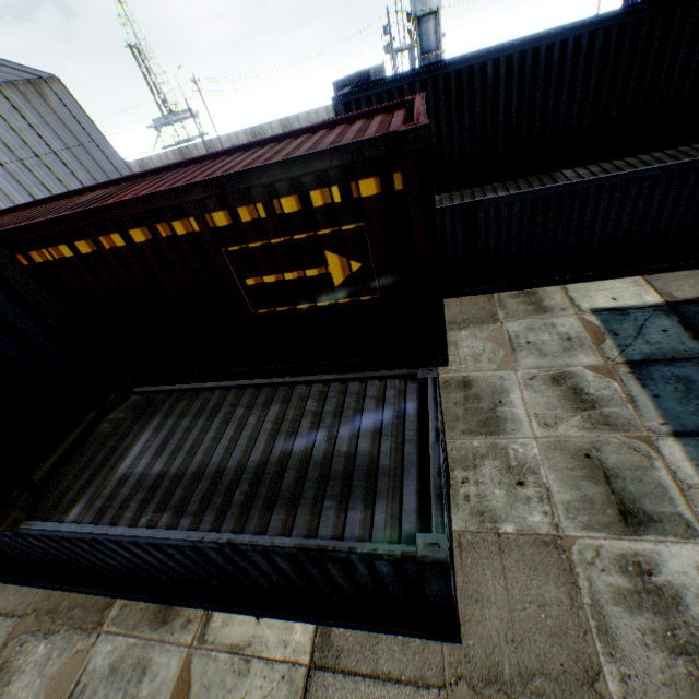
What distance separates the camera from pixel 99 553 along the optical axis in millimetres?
4926

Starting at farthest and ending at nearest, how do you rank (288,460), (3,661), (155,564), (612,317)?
(612,317)
(3,661)
(155,564)
(288,460)

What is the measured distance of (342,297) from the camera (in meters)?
4.57

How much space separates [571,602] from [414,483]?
137 inches

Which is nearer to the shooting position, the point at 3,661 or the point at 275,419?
the point at 275,419

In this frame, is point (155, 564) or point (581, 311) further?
point (581, 311)

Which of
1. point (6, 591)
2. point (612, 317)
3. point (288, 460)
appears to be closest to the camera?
point (288, 460)

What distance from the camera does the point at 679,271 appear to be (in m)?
9.87

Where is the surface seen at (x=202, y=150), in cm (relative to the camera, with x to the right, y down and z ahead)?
(-1964, -2664, 4672)

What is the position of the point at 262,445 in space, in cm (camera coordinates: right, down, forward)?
(-120, 132, 484)

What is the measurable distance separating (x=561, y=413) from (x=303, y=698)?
22.0 ft

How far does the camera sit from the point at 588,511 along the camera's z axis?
586 cm

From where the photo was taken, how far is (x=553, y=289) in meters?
10.6

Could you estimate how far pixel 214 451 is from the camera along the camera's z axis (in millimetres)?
4984

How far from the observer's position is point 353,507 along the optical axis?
385cm

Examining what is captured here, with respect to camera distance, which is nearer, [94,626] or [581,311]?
[94,626]

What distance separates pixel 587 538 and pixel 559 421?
234cm

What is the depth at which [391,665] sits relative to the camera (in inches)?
196

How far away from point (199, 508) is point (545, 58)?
12007 mm

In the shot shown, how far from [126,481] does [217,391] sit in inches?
70.5

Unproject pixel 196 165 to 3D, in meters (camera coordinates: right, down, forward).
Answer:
(-2.63, -3.16, 6.00)

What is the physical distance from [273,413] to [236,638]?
12.5ft

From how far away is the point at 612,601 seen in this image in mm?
4941
